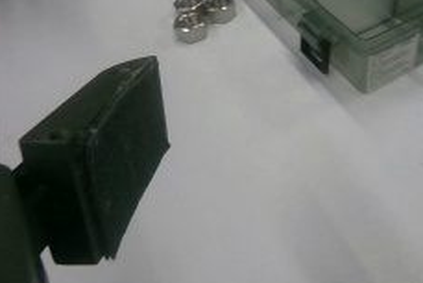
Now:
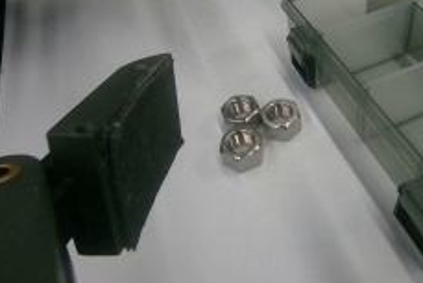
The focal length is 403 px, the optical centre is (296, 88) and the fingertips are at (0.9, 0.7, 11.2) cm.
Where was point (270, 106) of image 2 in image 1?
out of view
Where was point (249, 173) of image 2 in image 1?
[197, 44]
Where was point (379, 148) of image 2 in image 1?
[293, 18]
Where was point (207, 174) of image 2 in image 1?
[165, 47]
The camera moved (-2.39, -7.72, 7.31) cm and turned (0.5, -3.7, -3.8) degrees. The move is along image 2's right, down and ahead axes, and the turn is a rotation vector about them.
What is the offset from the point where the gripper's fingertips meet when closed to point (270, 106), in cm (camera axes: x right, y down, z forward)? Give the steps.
In image 1: out of view, so can't triangulate
Depth by eye ≈ 22.6 cm
Right of the camera = (x - centre x) * depth / focal length = (270 - 296) * 22.6 / 403 = -1.5 cm
Down from the camera = (y - centre y) * depth / focal length = (106 - 88) * 22.6 / 403 = 1.0 cm
Offset = (right, down, depth) - fingertips = (-1.5, 1.0, 22.6) - (0.9, 0.7, 11.2) = (-2.4, 0.3, 11.4) cm
Between the fingers? no
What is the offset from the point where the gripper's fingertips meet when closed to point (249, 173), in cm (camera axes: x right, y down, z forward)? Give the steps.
In image 1: (197, 44)
Lens distortion: small
With the camera's turn undone = (197, 44) rotated by (-0.5, 3.7, 3.8) degrees = (227, 43)
Parallax in y = 43 - 173 = -130 px
Pixels from centre = 43 - 88 = -45 px
Depth = (focal length * move down - pixels from centre * move ahead) / parallax = (403 * (-7.72) - (-45) * 7.31) / (-130) = (-3111.16 - (-328.95)) / (-130) = -2782.21 / (-130) = 21.4 cm
Right of the camera = (x - centre x) * depth / focal length = (249 - 296) * 21.4 / 403 = -2.5 cm
Down from the camera = (y - centre y) * depth / focal length = (173 - 88) * 21.4 / 403 = 4.5 cm
Offset = (right, down, depth) - fingertips = (-2.5, 4.5, 21.4) - (0.9, 0.7, 11.2) = (-3.4, 3.8, 10.2) cm
Between the fingers? no
